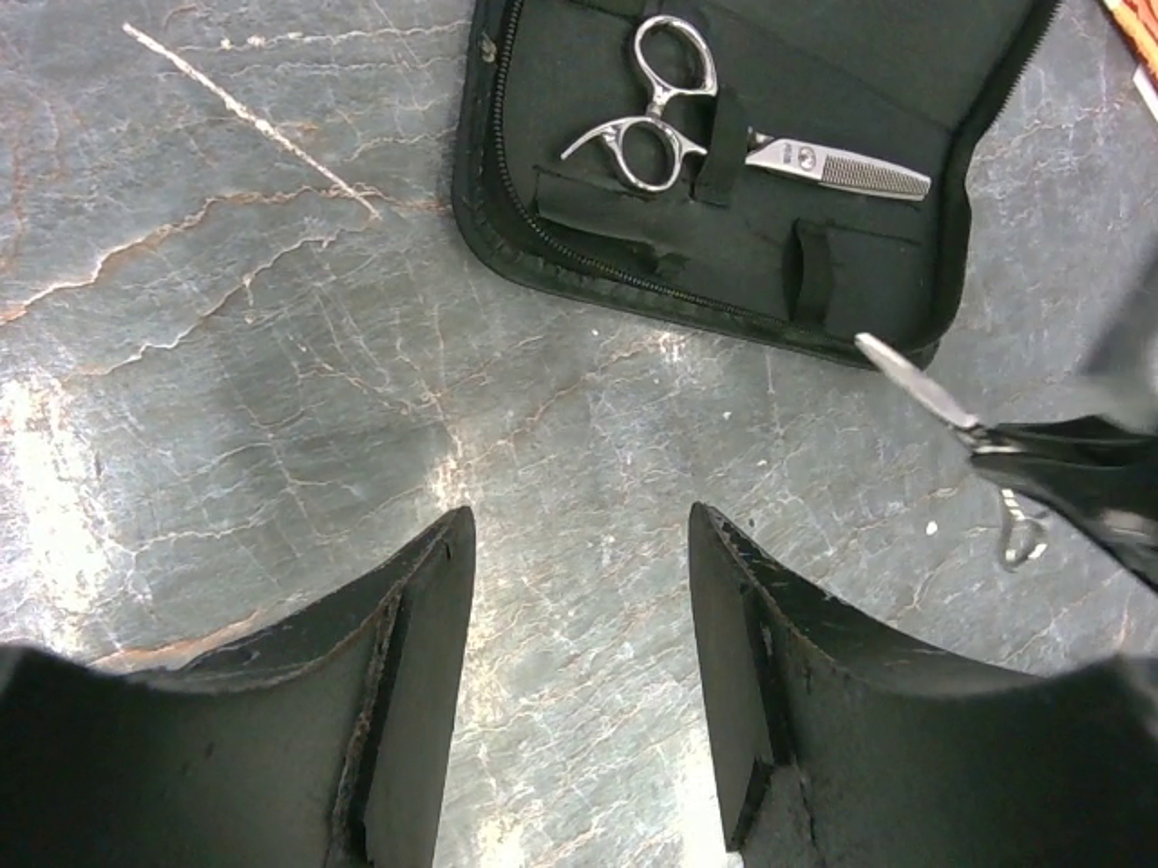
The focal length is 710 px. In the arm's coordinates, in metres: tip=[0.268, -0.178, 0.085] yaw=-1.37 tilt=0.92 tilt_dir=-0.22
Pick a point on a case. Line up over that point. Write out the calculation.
Case: at (753, 254)
Where the gripper would land: (464, 481)
Error right in the picture ~ 0.102 m
Error up in the picture ~ 0.076 m
Picture right, in the arm's axes = (cos(yaw), sin(yaw)) = (cos(-1.37), sin(-1.37)) = (0.199, -0.980)
Picture up, in the arm's axes = (-sin(yaw), cos(yaw)) = (0.980, 0.199)
Move = error right * picture right + error up * picture up = 0.102 * (0.199, -0.980) + 0.076 * (0.980, 0.199) = (0.095, -0.085) m
Target = tip + move = (0.268, -0.178) + (0.095, -0.085) = (0.363, -0.263) m
Distance to move = sqrt(0.095**2 + (-0.085)**2) = 0.127 m
Lined up to begin with (within 0.02 m)? 0.127 >= 0.02, so no
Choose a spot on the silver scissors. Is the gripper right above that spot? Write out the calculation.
Silver scissors: at (842, 170)
Where the gripper would land: (464, 481)
Error right in the picture ~ 0.145 m
Error up in the picture ~ 0.110 m
Picture right, in the arm's axes = (cos(yaw), sin(yaw)) = (cos(-1.37), sin(-1.37)) = (0.199, -0.980)
Picture up, in the arm's axes = (-sin(yaw), cos(yaw)) = (0.980, 0.199)
Move = error right * picture right + error up * picture up = 0.145 * (0.199, -0.980) + 0.110 * (0.980, 0.199) = (0.137, -0.120) m
Target = tip + move = (0.268, -0.178) + (0.137, -0.120) = (0.405, -0.298) m
Distance to move = sqrt(0.137**2 + (-0.120)**2) = 0.182 m
Lined up (within 0.02 m)? 0.182 >= 0.02, so no
